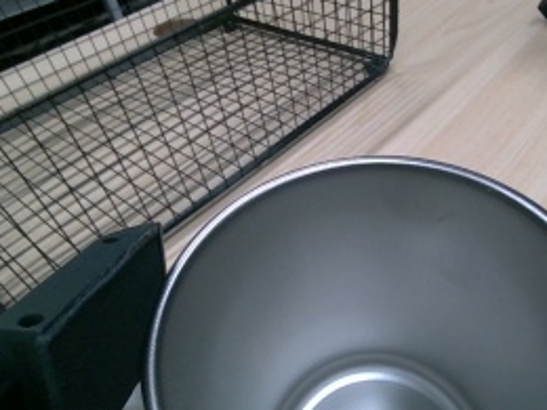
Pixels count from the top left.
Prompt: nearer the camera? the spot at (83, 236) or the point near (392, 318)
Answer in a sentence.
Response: The point near (392, 318) is closer.

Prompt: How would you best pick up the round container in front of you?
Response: Pinch its thin rim with one finger inside and one outside, then lift it level.

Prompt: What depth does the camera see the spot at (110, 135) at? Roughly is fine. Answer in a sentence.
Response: Its depth is about 366 mm.

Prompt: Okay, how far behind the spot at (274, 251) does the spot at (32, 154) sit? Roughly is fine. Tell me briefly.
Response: 263 mm farther.

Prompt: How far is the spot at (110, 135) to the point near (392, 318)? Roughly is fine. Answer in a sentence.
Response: I get 309 mm.

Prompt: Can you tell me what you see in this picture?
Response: A round, grey metallic bowl-like container sits in front of a black wire mesh basket on a light wooden surface, with a dark gripper part at the lower left.

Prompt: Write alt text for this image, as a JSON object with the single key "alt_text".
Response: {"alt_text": "Close-up of a round grey metallic container beside a black wire mesh basket on a pale wood-grain surface."}

